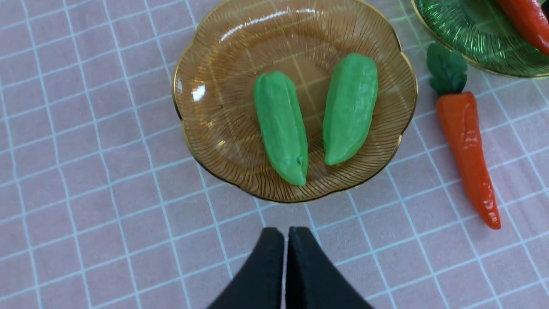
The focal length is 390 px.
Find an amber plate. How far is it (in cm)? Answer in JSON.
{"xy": [193, 128], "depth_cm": 40.3}
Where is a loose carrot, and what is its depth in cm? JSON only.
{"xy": [466, 146], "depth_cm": 38.1}
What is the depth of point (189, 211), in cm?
40.7
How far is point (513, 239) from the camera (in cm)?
38.5
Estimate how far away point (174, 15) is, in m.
0.463
